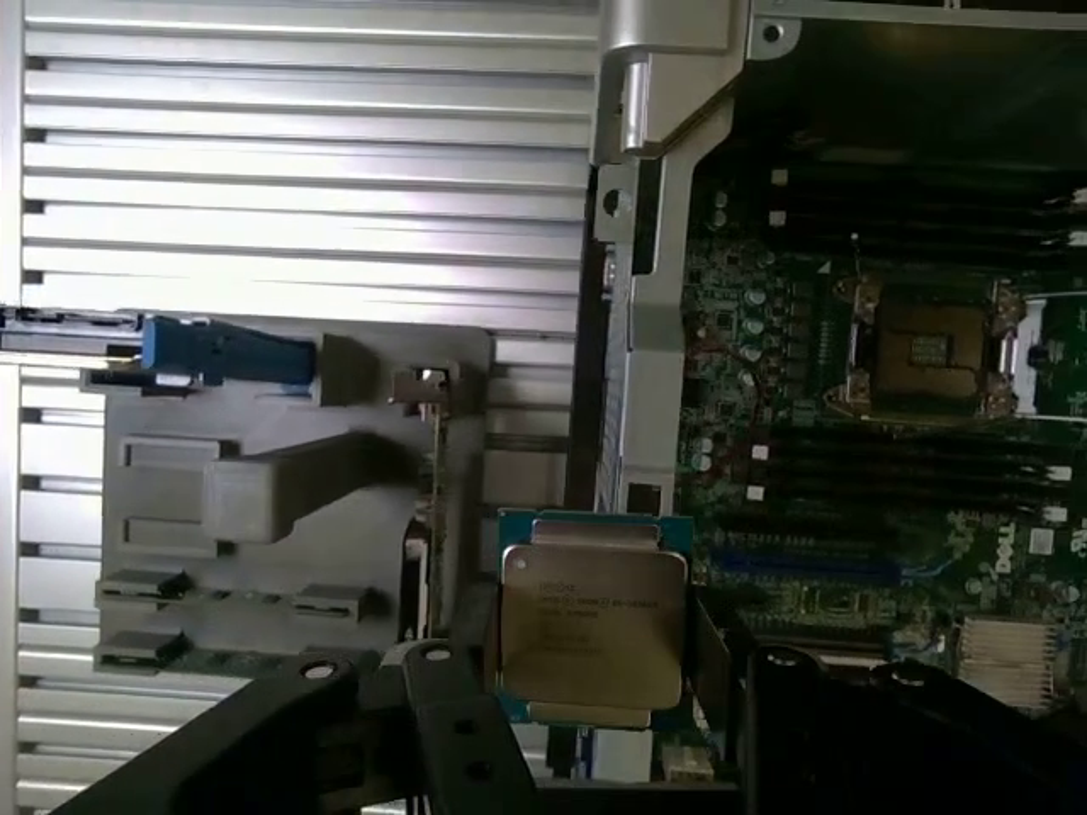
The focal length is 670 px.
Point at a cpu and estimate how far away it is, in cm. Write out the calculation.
Position in the image: (591, 620)
Edges: (591, 722), (598, 515)
Apparent size = sqrt((598 - 591)^2 + (722 - 515)^2) = 207 px
True size: about 4.3 cm
Depth = focal length * true size / apparent size = 670 * 4.3 / 207 = 13.9 cm
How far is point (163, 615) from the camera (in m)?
0.369
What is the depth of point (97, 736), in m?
0.389
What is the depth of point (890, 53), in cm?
21.9
